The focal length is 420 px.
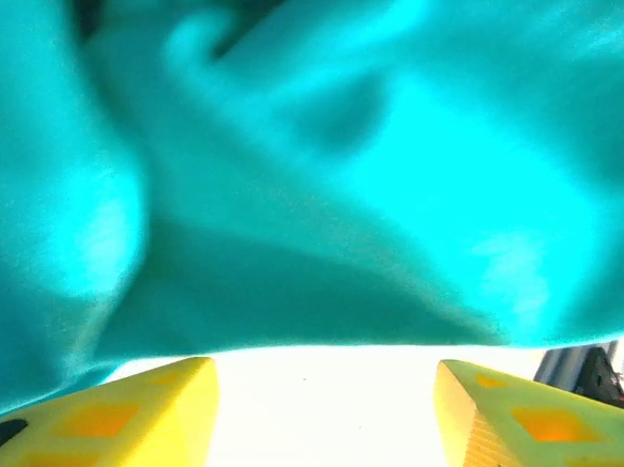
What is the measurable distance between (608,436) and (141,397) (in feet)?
0.244

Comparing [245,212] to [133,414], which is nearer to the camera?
[133,414]

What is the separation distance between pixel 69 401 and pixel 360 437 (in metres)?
0.186

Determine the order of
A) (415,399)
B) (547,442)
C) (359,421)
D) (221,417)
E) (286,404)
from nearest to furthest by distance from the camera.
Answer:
(547,442) → (221,417) → (286,404) → (359,421) → (415,399)

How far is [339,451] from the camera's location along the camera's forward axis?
214mm

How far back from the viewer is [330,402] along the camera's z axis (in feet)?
0.717

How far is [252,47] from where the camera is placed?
11.7 cm

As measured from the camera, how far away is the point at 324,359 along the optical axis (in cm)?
22.3

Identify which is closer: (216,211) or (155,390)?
(155,390)

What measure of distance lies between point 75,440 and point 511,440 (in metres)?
0.063

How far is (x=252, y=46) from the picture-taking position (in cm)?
11.7

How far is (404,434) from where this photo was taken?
0.800ft

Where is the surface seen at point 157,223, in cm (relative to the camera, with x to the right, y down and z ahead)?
(-4.6, -0.3, 12.6)

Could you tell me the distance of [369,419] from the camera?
232 millimetres

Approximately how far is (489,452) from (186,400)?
5.2 centimetres

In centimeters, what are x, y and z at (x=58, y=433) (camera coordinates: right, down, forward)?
(-3.8, 3.0, 6.3)

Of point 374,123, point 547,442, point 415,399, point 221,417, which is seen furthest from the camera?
point 415,399

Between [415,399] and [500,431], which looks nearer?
[500,431]

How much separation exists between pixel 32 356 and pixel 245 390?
0.098m

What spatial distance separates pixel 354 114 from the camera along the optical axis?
0.126 m

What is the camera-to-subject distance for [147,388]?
0.076 meters

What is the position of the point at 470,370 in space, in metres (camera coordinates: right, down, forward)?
(0.032, 0.027, 0.083)

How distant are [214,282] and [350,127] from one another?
6.4 cm
